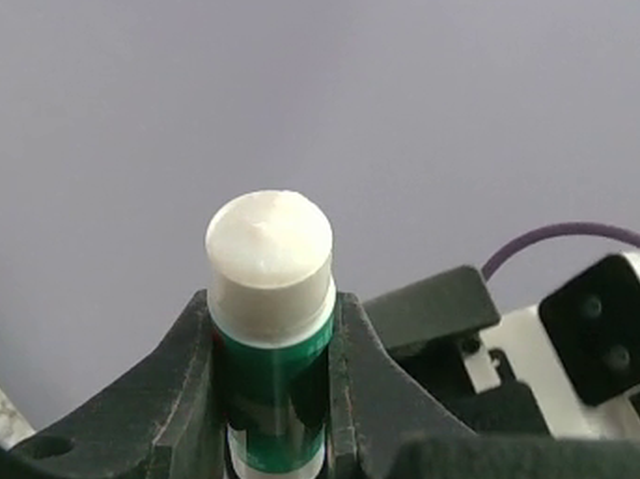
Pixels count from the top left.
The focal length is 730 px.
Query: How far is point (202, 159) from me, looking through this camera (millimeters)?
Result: ~748 mm
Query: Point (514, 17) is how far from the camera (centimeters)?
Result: ~70.1 cm
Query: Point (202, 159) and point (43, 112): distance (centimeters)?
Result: ~17.0 cm
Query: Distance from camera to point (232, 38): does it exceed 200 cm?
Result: no
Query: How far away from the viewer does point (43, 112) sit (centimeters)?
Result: ~74.4 cm
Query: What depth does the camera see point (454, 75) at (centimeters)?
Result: ~71.7 cm
